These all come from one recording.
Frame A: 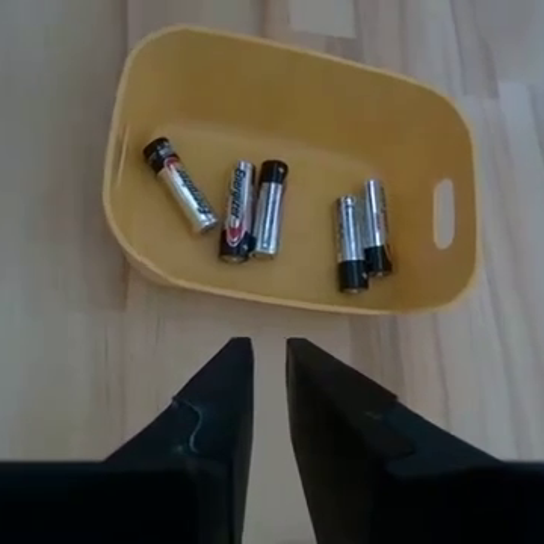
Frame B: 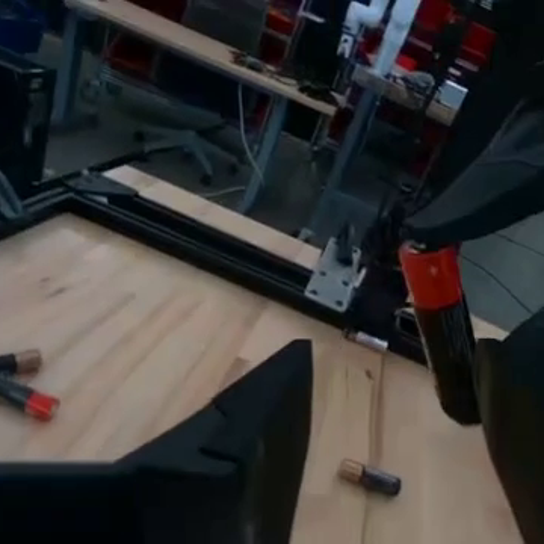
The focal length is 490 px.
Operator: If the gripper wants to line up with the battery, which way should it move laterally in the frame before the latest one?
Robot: Left
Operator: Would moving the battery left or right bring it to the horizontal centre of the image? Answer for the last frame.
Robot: Left
